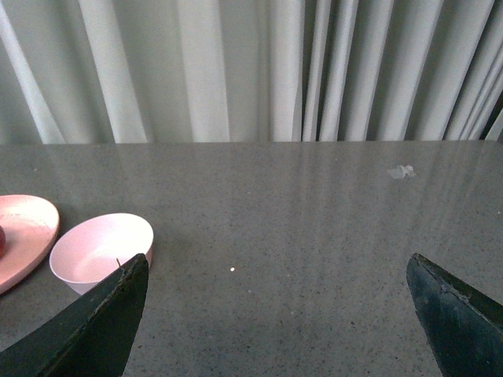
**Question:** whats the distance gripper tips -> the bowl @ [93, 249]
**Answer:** 397 millimetres

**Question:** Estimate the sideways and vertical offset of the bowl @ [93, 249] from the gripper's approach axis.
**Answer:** 225 millimetres to the left, 210 millimetres down

